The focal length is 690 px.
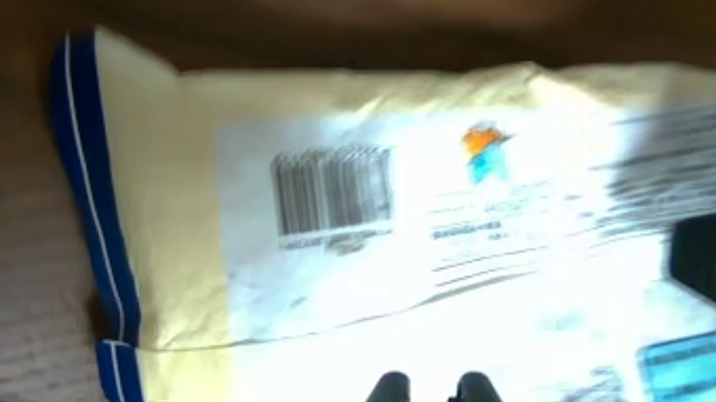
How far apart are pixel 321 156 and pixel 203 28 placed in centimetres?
4.4

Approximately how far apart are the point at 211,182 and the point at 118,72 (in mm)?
28

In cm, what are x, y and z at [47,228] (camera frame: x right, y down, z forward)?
(-6.3, 0.5, 14.7)

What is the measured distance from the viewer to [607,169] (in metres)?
0.173

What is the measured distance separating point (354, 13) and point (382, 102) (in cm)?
4.3

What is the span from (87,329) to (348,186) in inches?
2.49

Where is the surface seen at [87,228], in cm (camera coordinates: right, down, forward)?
(-5.5, 0.5, 14.7)

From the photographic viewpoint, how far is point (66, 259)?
0.150 metres

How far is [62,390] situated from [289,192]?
0.208 feet

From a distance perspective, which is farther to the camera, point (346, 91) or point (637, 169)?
point (637, 169)

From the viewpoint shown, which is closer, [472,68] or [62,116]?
[62,116]

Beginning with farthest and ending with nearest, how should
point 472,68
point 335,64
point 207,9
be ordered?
point 472,68 → point 335,64 → point 207,9

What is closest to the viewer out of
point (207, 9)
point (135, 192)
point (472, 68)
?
point (135, 192)

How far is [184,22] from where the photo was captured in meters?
0.159

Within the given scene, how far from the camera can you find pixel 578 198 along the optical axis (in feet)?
0.560

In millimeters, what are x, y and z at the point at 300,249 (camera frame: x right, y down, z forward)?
(-12, 10, 148)

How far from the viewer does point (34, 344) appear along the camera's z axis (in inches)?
5.81

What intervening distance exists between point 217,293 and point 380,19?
0.090 meters

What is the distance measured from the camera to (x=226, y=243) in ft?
0.472

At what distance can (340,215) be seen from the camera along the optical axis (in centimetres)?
15.0

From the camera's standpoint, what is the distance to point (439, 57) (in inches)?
7.98

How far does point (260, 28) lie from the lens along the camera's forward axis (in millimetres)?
169
